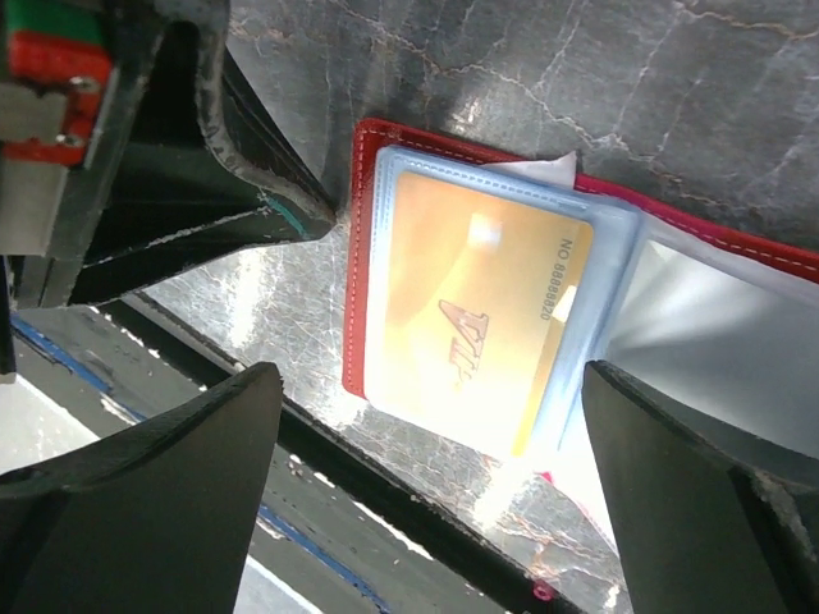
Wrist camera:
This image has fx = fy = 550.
**The gold card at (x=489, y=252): how far in front of the fingers, along the direction the hand points? Round it. Say it as you would aloud.**
one inch

**Is the gold card positioned to the left or right of the gripper in this frame?**
right

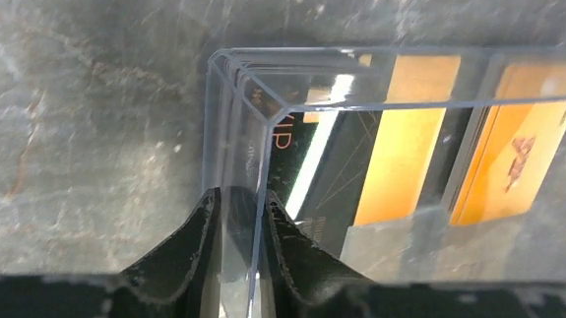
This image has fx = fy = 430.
**The gold card at (x=523, y=130): how far in front of the fingers, along the direction the hand points? Round it. Say it as you would aloud.**
three inches

**Is the gold card at (x=523, y=130) positioned to the left or right of the gripper in this frame?**
right

